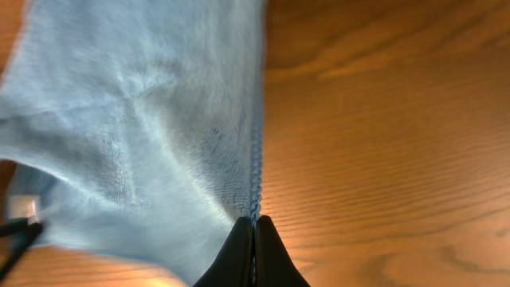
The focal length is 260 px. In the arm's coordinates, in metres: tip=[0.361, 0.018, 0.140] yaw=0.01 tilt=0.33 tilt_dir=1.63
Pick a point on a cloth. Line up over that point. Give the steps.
Cloth: at (131, 90)
Where the gripper would land: (256, 164)
Gap right in the picture ~ -0.112 m
Gap up in the picture ~ 0.067 m
Picture right, in the arm's axes = (cos(yaw), sin(yaw)) = (cos(0.01), sin(0.01)) = (1.000, 0.010)
Picture up, in the arm's axes = (-sin(yaw), cos(yaw)) = (-0.010, 1.000)
Move = gap right * picture right + gap up * picture up = -0.112 * (1.000, 0.010) + 0.067 * (-0.010, 1.000) = (-0.113, 0.066) m
Goal = tip + move = (0.361, 0.018) + (-0.113, 0.066) = (0.248, 0.084) m
Distance to move = sqrt((-0.113)**2 + 0.066**2) = 0.131 m
Already lined up (within 0.02 m)? 0.131 >= 0.02, so no
